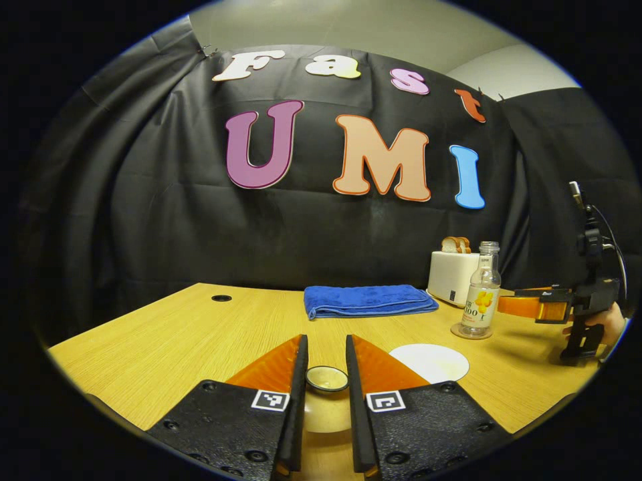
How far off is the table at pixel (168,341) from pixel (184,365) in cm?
Around 7.6cm
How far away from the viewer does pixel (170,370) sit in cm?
Around 16.1cm
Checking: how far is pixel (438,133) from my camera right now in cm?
Around 63.8cm
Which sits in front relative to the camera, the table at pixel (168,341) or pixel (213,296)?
The table at pixel (168,341)
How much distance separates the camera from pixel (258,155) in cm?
Around 57.1cm
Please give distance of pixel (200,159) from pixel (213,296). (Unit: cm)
Around 47.7cm
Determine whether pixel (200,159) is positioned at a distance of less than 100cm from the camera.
Yes
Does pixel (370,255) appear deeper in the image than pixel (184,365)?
Yes
